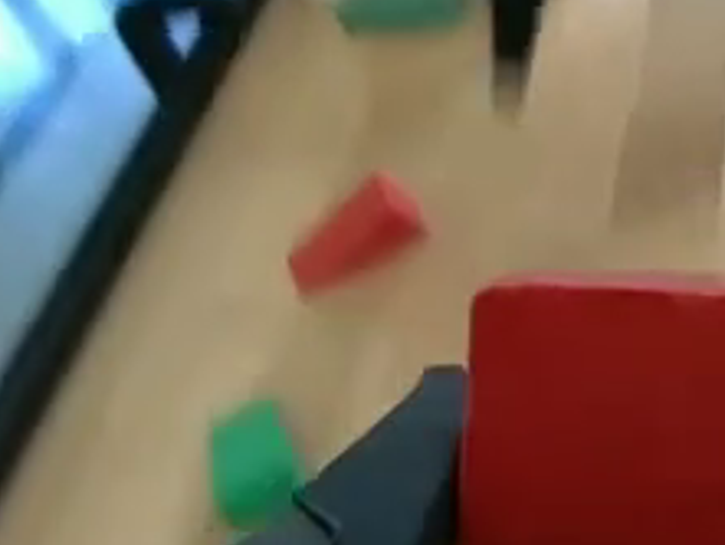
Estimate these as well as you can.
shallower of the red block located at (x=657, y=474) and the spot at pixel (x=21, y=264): The red block located at (x=657, y=474).
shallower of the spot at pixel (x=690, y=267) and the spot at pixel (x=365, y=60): The spot at pixel (x=690, y=267).
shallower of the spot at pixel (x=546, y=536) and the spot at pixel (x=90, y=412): The spot at pixel (x=546, y=536).
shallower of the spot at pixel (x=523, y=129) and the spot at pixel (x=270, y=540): The spot at pixel (x=270, y=540).
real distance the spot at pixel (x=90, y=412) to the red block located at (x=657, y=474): 0.45 m.
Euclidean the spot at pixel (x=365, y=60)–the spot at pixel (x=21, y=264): 1.61 m.
